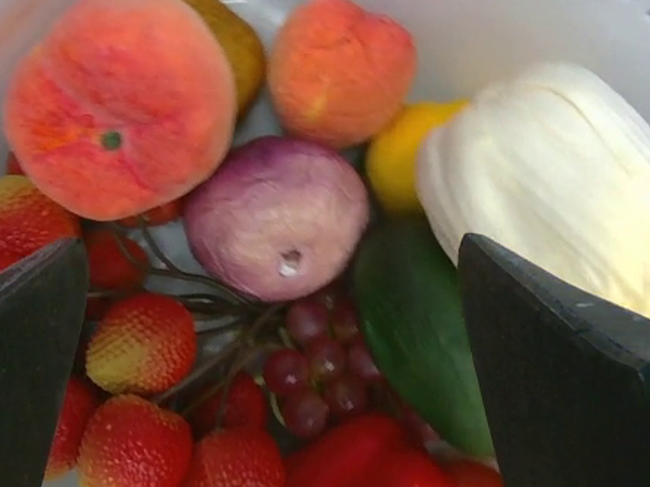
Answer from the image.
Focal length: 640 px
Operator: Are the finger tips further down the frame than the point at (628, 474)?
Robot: no
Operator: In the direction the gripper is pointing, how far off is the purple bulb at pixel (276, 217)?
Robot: about 2.4 inches
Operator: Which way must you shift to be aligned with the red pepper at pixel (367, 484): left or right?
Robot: right
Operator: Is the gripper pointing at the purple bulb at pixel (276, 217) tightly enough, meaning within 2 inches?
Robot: no
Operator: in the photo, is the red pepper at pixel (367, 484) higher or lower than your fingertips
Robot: lower
